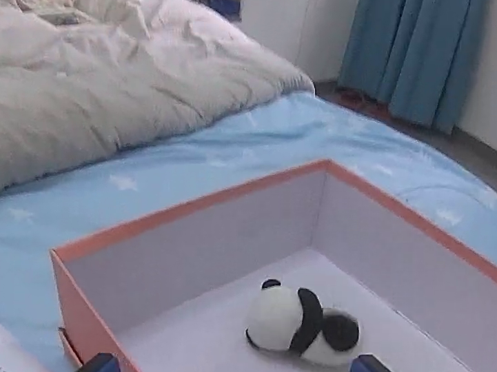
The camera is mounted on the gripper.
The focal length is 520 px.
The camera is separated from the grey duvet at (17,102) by 23.4 inches.
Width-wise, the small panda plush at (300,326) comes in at 2.4 inches.
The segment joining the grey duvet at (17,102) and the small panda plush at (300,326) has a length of 17.4 inches.
